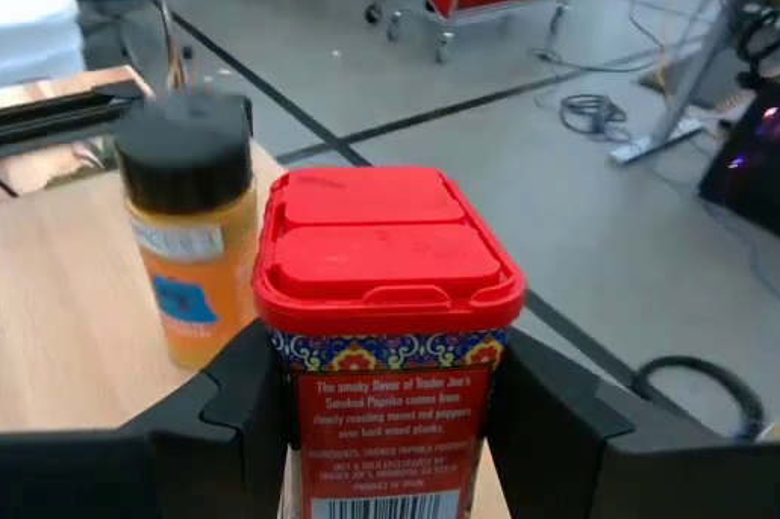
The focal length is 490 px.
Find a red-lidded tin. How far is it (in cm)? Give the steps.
Position in the image: (386, 354)
Opposite edges: (273, 343), (503, 343)
Apparent size = 503 - 273 = 230 px
Actual size: about 3.8 cm
Depth = focal length * actual size / apparent size = 490 * 3.8 / 230 = 8.1 cm
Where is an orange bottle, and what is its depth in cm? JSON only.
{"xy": [190, 224], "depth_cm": 16.2}
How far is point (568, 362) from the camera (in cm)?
8.1
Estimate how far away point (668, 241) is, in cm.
175.2
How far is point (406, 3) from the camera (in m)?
3.227
